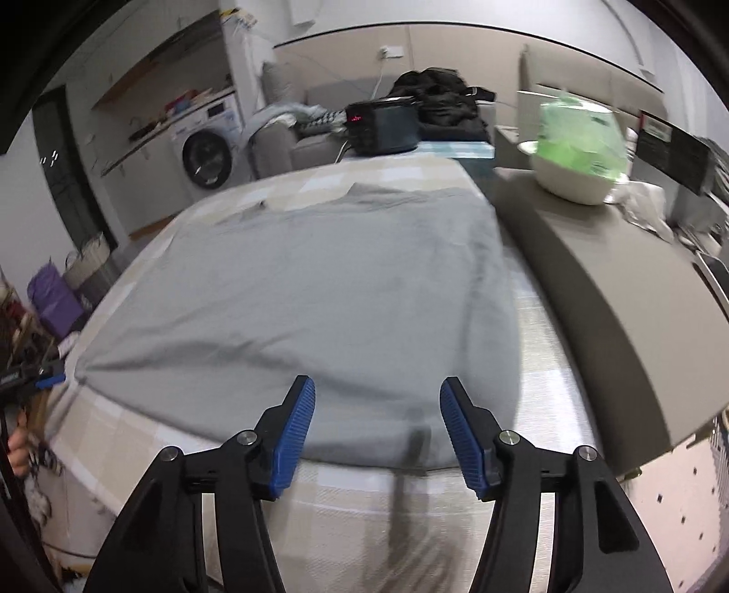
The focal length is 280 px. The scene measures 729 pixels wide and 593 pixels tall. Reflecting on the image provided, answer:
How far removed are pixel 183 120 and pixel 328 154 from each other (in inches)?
49.06

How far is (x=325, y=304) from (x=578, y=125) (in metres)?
0.300

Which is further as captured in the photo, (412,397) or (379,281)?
(379,281)

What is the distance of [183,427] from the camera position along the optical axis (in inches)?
6.44

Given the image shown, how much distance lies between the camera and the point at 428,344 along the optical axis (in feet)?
0.618

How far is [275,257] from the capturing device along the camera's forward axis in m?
0.297

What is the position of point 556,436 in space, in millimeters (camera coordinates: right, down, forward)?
(113, 75, 134)

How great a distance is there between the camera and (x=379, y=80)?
1.569 metres

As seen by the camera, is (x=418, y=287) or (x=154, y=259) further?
(x=154, y=259)

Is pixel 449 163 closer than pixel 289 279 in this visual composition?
No

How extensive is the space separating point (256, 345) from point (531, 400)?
0.205 meters

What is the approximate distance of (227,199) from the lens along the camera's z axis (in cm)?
53.5

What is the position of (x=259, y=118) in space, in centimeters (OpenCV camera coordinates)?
(-70.9, -120.8, 129.1)

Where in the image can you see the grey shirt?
(291, 292)

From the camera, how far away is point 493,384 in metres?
0.159

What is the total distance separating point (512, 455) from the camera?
0.213 feet

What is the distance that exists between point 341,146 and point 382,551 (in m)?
1.685

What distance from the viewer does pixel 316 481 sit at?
13.8 cm
